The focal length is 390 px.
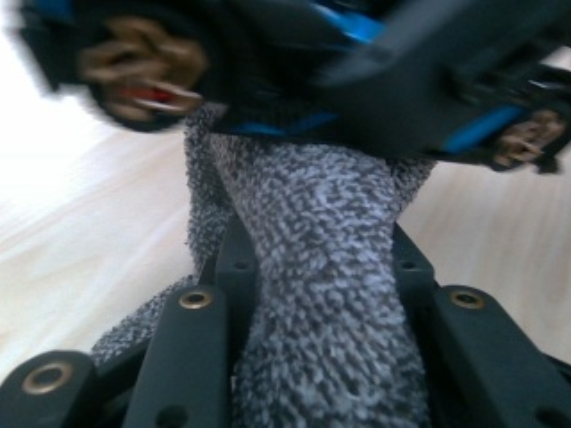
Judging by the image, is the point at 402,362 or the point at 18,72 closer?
the point at 402,362

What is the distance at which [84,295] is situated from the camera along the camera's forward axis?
0.475 feet

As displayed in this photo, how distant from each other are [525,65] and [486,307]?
0.138 ft

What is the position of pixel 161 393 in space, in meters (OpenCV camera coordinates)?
(-0.016, 0.024, 0.050)

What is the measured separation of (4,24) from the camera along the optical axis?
243 millimetres

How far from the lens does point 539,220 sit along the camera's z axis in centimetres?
21.2

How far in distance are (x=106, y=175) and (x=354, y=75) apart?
15.2cm

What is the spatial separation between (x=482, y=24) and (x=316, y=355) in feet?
0.184

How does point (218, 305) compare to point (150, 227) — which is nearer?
point (218, 305)

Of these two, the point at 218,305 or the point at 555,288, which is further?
the point at 555,288

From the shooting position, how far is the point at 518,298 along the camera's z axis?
0.584 feet

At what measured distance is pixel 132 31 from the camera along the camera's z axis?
0.174 feet

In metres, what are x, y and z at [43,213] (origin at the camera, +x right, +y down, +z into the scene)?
(-0.105, 0.000, 0.163)

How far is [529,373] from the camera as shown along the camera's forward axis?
52 mm

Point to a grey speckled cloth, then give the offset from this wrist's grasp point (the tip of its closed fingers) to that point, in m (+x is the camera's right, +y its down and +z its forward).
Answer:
(311,355), offset (-0.001, 0.011, -0.063)

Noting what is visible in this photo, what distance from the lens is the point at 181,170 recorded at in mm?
191

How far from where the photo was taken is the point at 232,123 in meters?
0.064
